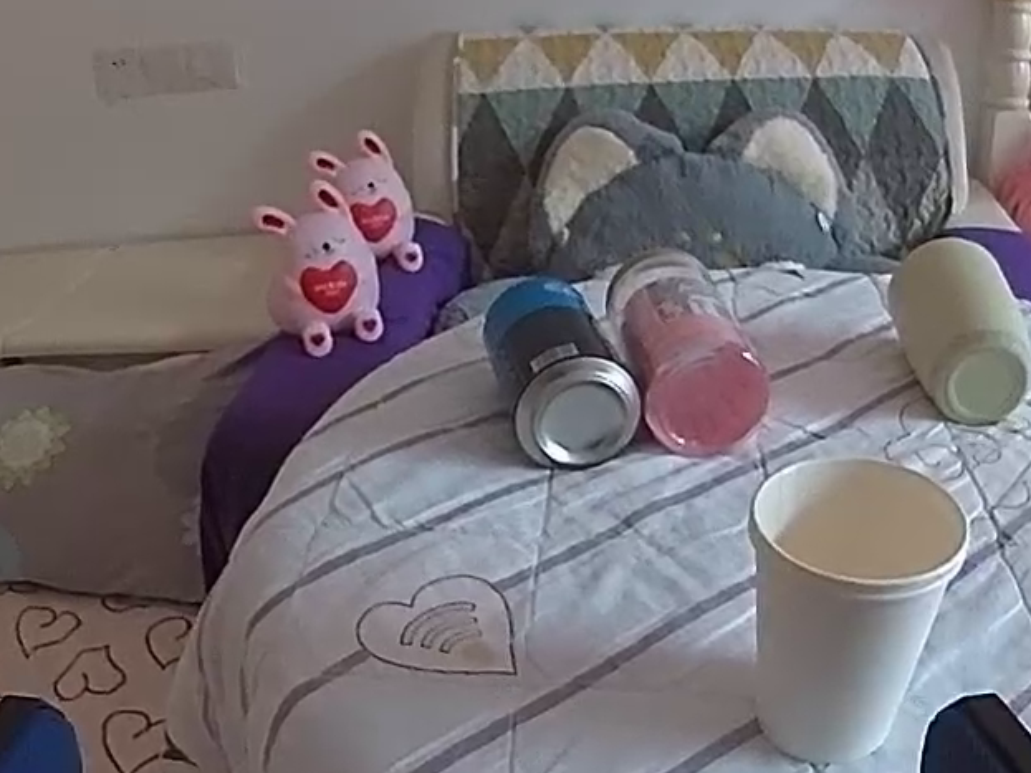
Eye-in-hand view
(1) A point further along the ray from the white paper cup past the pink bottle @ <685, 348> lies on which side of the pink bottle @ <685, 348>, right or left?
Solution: left
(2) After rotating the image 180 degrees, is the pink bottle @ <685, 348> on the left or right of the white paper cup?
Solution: right
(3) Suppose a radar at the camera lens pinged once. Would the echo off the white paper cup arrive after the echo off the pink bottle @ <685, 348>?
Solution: no
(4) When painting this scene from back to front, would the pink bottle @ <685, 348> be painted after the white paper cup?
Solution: no
